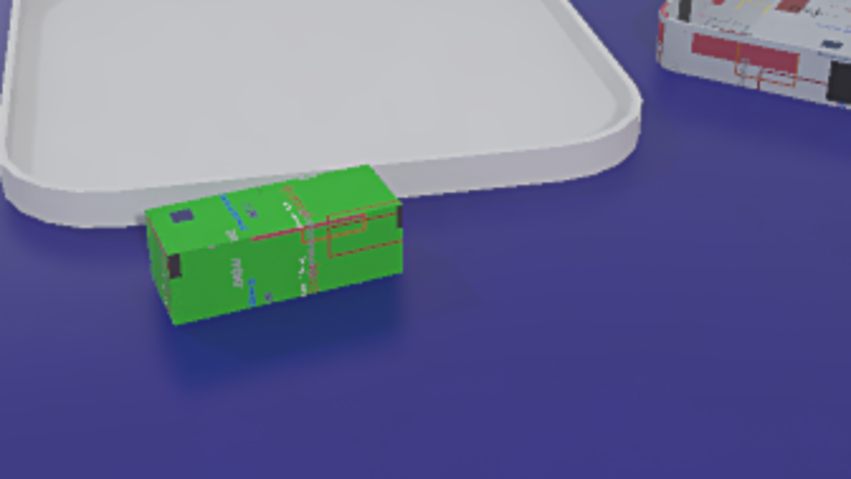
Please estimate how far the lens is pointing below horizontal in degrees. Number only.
32
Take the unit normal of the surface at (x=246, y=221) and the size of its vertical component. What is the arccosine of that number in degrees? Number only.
1
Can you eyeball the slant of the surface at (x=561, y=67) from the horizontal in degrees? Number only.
0
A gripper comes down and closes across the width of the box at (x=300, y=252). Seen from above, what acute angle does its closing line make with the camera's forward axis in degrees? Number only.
24
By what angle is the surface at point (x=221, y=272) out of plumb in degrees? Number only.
0
